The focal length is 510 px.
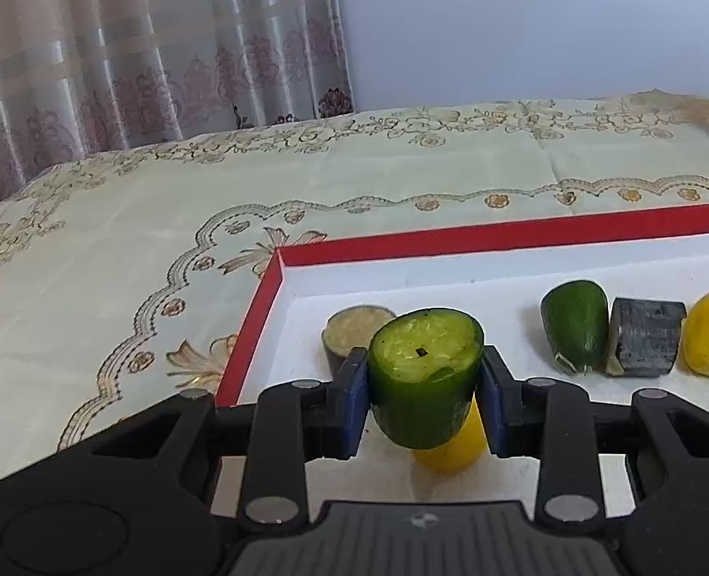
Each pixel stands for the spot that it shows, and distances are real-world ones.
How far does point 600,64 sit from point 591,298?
1054 millimetres

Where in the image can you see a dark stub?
(349, 329)

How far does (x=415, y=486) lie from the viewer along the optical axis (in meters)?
0.193

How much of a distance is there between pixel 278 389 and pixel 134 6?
0.970 metres

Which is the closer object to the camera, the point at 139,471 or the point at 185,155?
the point at 139,471

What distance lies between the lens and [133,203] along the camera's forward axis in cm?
48.6

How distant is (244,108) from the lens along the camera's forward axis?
3.726ft

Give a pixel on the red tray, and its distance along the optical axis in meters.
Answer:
(515, 231), 0.278 meters

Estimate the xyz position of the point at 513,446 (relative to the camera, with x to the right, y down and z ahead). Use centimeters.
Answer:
(3.2, 3.3, 9.8)

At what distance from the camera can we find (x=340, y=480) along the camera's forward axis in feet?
0.664

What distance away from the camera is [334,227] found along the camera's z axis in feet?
1.250

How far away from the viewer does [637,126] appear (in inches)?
18.38

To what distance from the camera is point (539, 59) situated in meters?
1.063

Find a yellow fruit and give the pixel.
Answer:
(450, 449)

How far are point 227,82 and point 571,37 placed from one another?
799mm

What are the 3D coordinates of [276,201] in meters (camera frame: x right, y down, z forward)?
(-0.068, -0.073, 0.435)

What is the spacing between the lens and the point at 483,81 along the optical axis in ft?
3.791

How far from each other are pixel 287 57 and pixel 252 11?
0.156 m

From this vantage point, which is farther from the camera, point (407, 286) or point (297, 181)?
point (297, 181)

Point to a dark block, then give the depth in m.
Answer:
(645, 347), 0.193 m

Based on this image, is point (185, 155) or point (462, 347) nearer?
point (462, 347)
